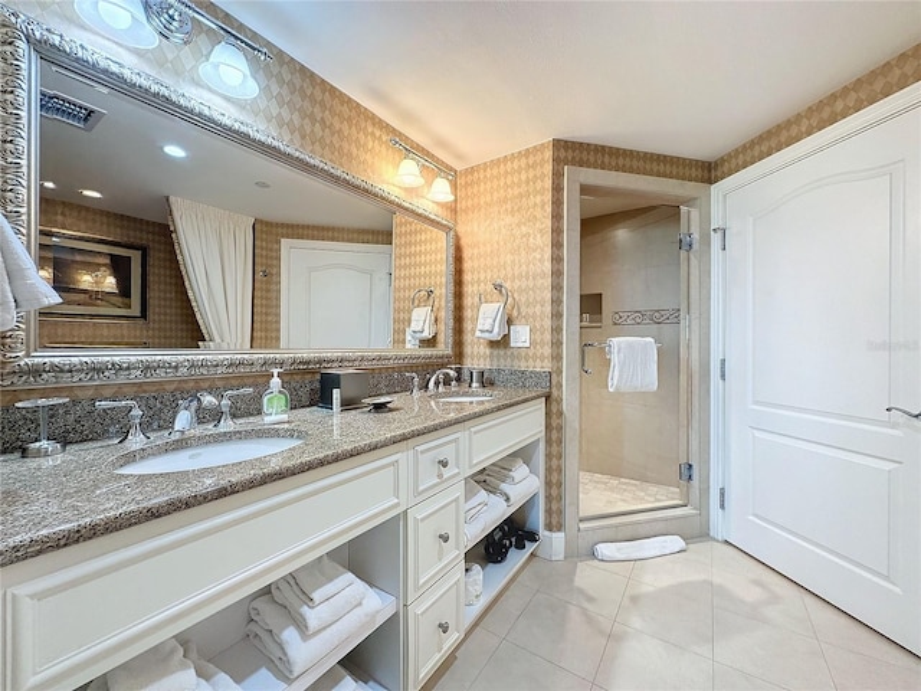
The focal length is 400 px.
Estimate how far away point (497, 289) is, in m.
2.238
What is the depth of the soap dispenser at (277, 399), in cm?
128.0
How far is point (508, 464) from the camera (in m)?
1.953
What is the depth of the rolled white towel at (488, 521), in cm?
160.1
